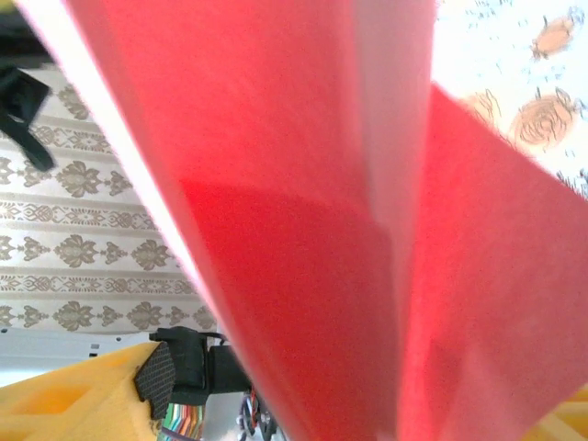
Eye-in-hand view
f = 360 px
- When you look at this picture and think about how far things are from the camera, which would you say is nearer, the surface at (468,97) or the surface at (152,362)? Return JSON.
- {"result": "surface at (152,362)"}
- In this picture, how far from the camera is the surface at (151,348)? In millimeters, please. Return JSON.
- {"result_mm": 84}
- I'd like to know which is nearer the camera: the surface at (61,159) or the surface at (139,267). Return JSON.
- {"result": "surface at (61,159)"}
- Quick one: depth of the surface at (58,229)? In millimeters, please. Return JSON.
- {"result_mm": 661}
